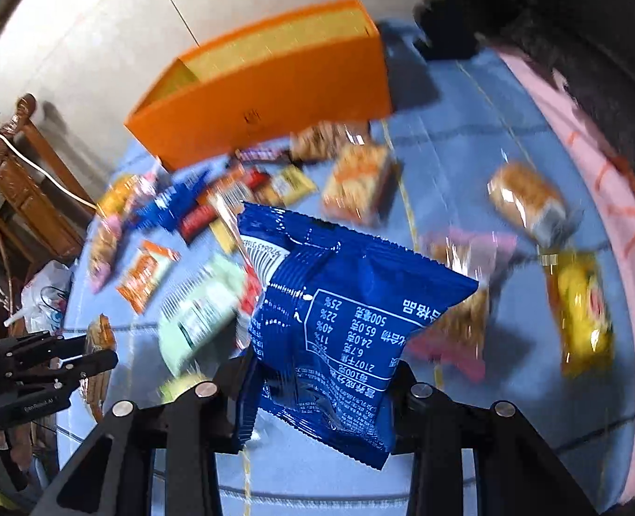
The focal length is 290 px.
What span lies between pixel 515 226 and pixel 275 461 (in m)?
0.284

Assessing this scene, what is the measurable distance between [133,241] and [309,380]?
0.362m

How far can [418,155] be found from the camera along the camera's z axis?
27.6 cm

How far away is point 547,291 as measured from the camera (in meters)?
0.181

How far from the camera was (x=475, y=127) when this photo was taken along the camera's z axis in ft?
0.894

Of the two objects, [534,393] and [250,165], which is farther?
[250,165]

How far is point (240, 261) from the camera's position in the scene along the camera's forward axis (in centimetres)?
27.2

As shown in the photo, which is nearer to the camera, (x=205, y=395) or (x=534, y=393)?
(x=205, y=395)

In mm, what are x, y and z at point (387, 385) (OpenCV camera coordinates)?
(21, 39, 81)

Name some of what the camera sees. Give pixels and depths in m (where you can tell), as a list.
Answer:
- yellow packet [584,314]
- blue snack bag [342,318]: 0.079 m
- wooden chair [20,188]

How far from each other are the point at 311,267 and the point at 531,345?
19.7 cm

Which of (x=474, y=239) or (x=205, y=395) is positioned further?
(x=474, y=239)

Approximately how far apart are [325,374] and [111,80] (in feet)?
2.253

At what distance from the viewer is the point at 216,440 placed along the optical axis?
0.208ft

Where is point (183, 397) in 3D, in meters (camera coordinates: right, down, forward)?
(-0.039, 0.041, 0.071)

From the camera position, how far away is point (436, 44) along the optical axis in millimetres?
326

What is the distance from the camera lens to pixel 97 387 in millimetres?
186

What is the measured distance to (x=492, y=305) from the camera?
0.193m
